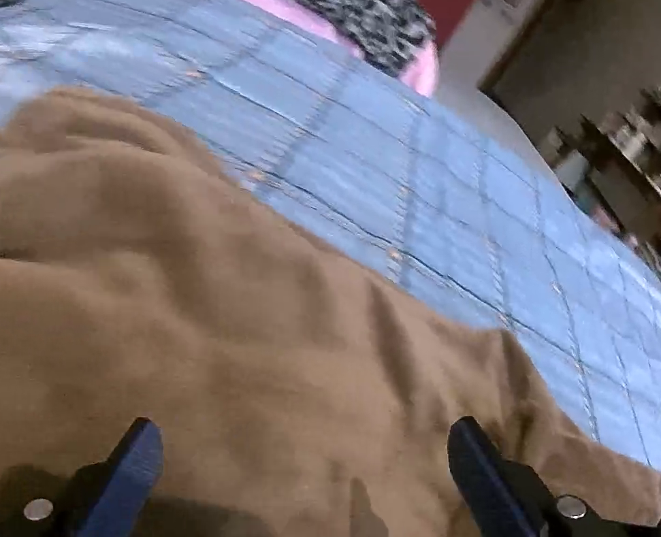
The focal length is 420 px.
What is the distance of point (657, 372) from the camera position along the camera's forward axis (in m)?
0.54

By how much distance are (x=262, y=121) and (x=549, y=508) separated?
0.40m

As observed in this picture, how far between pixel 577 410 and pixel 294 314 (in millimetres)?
324

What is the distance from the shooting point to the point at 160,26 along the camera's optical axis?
1.443ft

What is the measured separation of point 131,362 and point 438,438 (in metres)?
0.16

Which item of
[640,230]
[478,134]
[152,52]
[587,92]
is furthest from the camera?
[587,92]

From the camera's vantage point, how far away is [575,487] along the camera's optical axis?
7.64 inches

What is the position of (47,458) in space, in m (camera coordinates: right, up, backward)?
(-0.084, -0.055, -0.094)

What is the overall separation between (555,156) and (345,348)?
12.463 ft

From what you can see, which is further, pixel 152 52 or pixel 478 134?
pixel 478 134

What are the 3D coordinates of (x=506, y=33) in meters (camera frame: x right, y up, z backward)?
(1.652, 2.221, -3.216)

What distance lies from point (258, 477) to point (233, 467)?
11 millimetres

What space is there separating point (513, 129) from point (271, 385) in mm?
2503

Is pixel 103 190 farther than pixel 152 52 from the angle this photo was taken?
No

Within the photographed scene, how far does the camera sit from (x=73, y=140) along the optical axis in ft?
0.52

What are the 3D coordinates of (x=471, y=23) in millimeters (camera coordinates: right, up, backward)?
(1282, 2222, -3159)

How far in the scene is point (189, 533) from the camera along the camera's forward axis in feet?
0.36

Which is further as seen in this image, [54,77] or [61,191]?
[54,77]

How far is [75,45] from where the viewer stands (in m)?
0.31

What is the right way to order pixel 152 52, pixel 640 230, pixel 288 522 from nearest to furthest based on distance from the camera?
1. pixel 288 522
2. pixel 152 52
3. pixel 640 230

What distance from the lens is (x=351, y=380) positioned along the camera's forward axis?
0.20 meters

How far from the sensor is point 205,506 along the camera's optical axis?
0.386ft

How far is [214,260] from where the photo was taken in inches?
6.91
